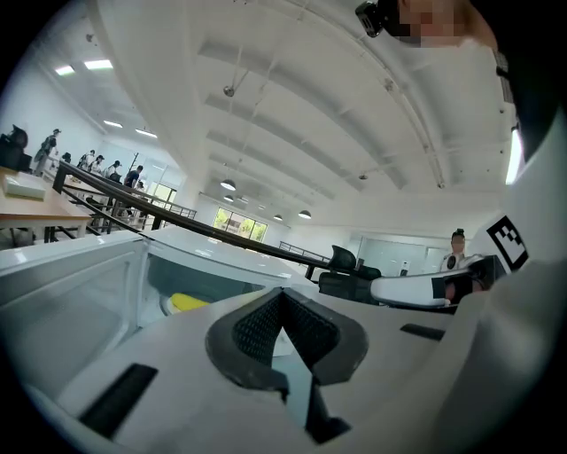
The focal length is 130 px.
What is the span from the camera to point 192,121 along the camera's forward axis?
106.87 inches

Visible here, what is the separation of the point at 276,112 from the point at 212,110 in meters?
1.92

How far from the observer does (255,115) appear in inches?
116.63

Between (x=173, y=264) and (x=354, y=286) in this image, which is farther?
(x=354, y=286)

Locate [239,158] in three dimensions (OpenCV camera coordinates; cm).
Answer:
(-174.2, -267.1, 488.7)

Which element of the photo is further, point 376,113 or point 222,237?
point 376,113

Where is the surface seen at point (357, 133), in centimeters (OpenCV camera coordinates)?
(161.5, -200.2, 236.8)

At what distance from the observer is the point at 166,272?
344 mm

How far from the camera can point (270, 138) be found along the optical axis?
3.71m

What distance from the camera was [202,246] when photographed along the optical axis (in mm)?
323

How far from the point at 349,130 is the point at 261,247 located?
9.629ft

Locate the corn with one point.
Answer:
(188, 302)

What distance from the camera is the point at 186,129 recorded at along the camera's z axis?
269.6 cm

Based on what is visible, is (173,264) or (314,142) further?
(314,142)

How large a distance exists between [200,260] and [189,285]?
24.6cm

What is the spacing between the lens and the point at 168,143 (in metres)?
2.35

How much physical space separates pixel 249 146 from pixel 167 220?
15.123 feet

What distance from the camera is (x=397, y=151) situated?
2.38 metres
